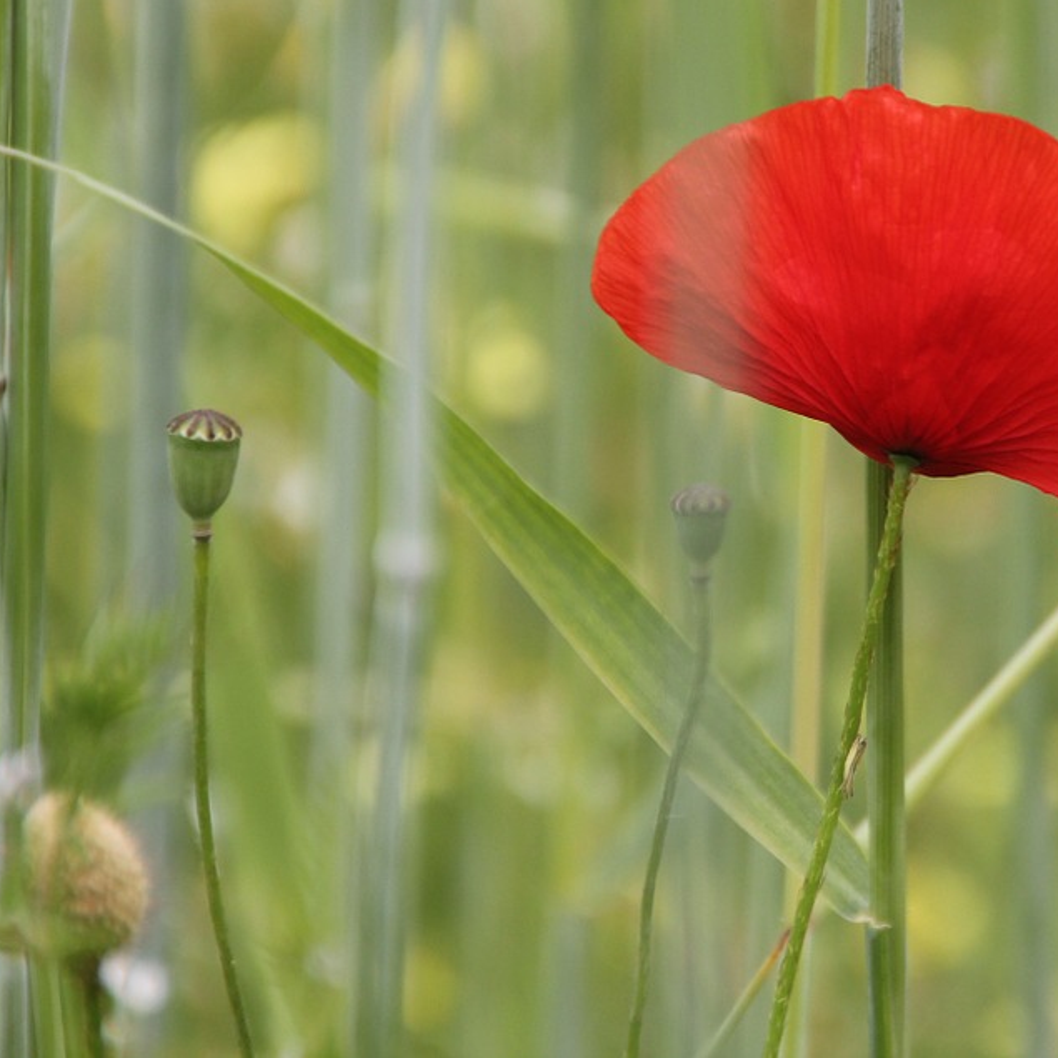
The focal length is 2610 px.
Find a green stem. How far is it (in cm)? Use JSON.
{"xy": [887, 798], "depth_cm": 28.3}
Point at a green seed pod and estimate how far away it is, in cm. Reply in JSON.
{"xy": [82, 877], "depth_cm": 30.0}
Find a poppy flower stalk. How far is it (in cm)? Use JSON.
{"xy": [842, 752], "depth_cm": 27.1}
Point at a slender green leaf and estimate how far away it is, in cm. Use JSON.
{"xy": [580, 600], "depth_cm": 29.2}
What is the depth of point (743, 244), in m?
0.270
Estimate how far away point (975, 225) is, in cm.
26.3
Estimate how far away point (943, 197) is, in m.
0.263
